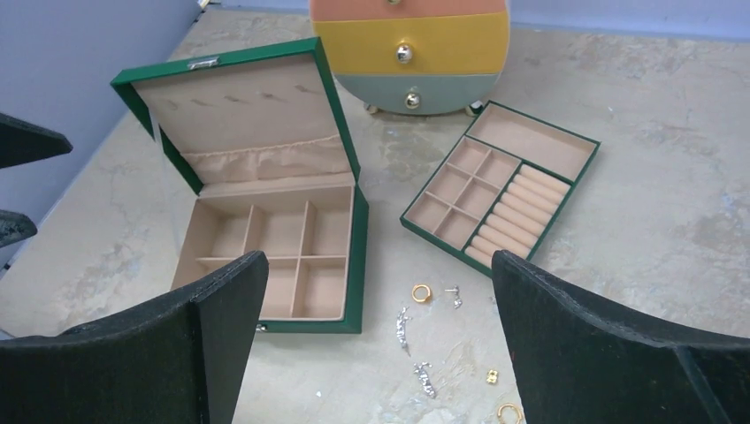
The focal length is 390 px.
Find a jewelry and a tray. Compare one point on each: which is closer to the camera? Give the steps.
Jewelry: pixel (422, 293), depth ≈ 45.5 cm
Tray: pixel (531, 141), depth ≈ 51.1 cm
Comparison: 45.5 < 51.1
Closer to the camera: jewelry
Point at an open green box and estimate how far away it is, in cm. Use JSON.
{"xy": [358, 265], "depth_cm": 45.3}
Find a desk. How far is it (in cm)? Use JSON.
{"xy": [672, 177], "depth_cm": 45.2}
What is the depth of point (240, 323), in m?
0.121
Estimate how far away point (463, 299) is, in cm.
44.1
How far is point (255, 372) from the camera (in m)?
0.455
